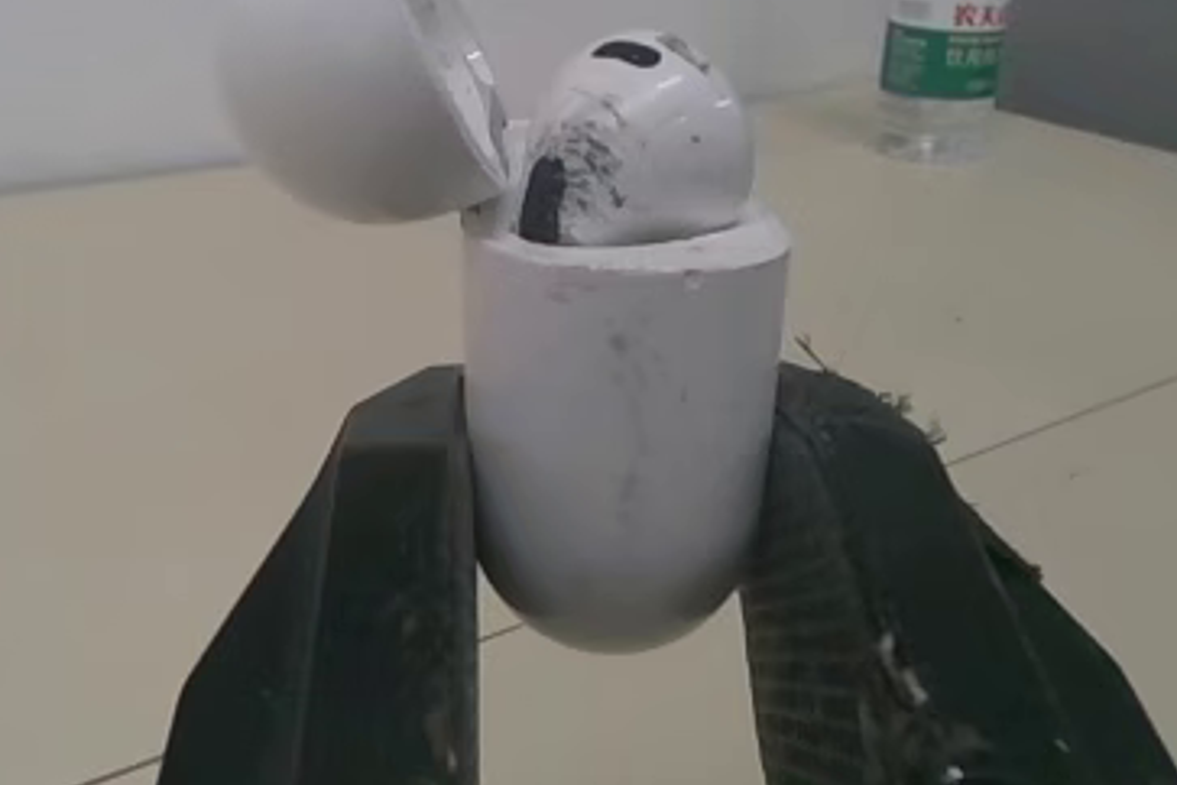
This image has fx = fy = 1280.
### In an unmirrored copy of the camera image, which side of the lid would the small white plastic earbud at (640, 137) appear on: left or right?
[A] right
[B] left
A

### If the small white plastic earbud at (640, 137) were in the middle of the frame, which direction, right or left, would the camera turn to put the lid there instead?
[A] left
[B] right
A

